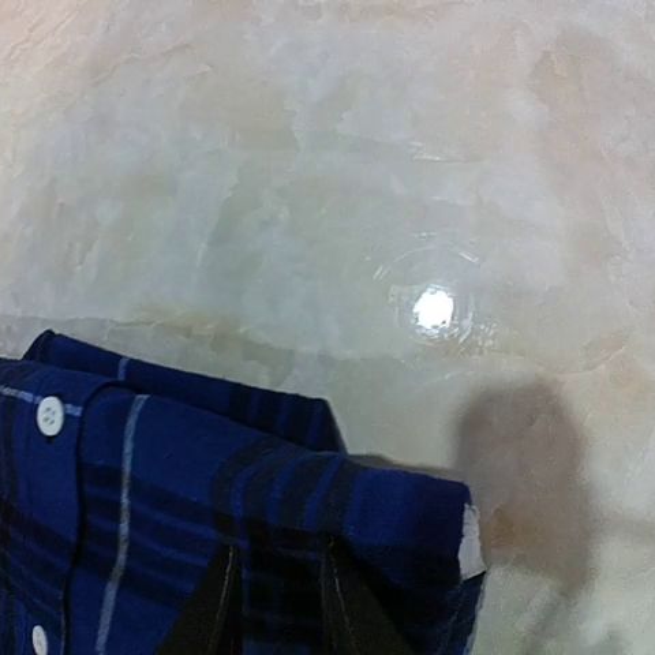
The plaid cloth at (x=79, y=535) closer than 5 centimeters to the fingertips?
Nope.
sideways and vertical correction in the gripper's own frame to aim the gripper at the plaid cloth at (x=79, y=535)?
Left 6.3 centimeters; down 2.7 centimeters.
